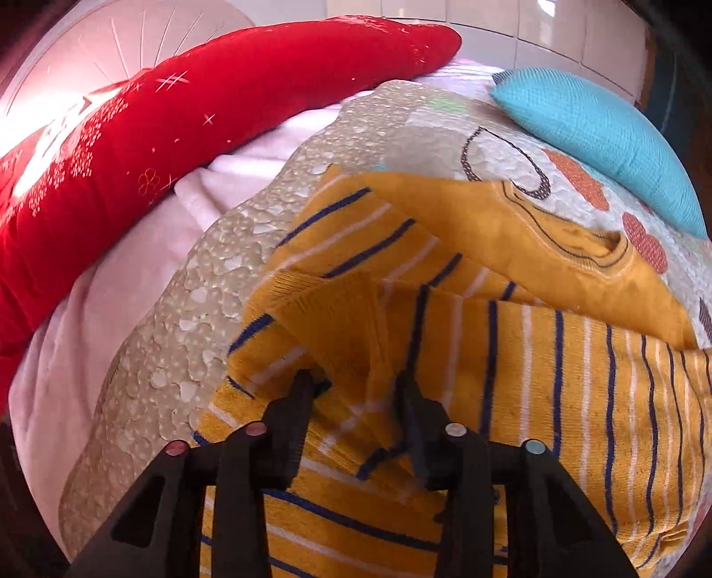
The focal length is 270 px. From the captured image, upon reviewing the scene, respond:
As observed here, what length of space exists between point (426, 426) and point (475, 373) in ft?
0.179

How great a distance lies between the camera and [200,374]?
144 mm

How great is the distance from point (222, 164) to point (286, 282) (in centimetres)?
26.0

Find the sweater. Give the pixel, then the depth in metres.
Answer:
[556,400], 0.105 metres

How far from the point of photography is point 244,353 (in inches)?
4.41

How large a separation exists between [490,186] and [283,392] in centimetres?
22.5

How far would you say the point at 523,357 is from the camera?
0.119m

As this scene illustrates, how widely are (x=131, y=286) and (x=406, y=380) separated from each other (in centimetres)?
25.3

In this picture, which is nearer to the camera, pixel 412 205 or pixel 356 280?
pixel 356 280

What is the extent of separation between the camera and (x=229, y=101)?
0.758 ft

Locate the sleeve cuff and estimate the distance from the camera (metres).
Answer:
[329,320], 0.114 metres

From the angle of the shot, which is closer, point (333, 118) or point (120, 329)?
point (120, 329)

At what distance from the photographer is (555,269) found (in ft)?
0.505

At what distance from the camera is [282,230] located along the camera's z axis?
0.650ft

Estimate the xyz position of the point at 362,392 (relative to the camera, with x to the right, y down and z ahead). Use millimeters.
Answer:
(4, 36, 110)

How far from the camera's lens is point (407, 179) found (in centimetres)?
20.6

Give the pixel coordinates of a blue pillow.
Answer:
(596, 133)

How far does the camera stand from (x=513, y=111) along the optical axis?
0.233m

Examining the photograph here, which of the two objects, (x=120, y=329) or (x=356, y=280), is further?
(x=120, y=329)

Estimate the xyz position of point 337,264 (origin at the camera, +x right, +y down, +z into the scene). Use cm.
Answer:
(-0.8, -2.3, 14.7)
